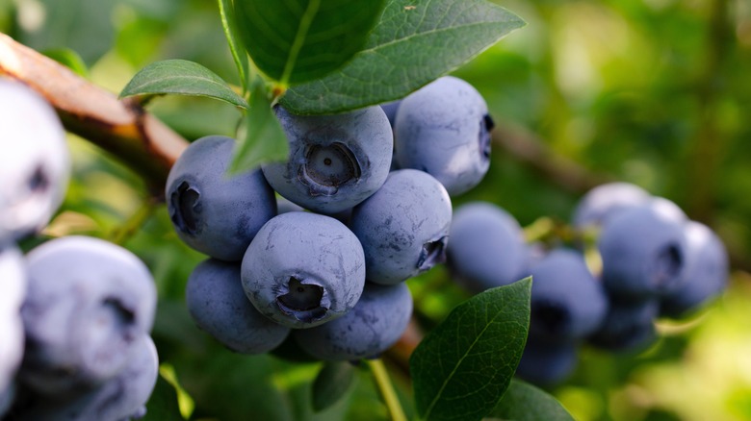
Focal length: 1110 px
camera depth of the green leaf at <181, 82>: 14.6 centimeters
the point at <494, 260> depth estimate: 21.8 centimeters
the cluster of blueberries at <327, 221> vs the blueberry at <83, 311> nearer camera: the blueberry
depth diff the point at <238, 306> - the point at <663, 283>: -5.6 centimeters
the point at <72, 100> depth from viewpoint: 16.0 centimeters
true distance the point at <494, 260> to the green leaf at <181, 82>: 9.1 centimeters
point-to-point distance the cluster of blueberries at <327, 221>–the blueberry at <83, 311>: 4.1 centimeters
